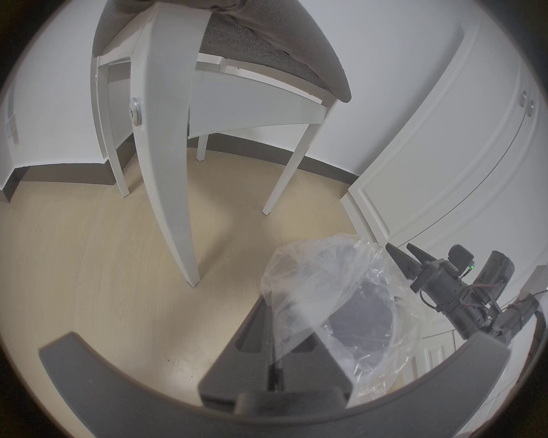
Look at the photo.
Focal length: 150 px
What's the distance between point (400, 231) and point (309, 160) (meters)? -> 0.596 metres
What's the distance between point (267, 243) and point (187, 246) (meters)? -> 0.319 metres
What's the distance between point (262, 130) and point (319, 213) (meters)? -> 0.474 metres
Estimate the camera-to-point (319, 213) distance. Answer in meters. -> 0.679 metres
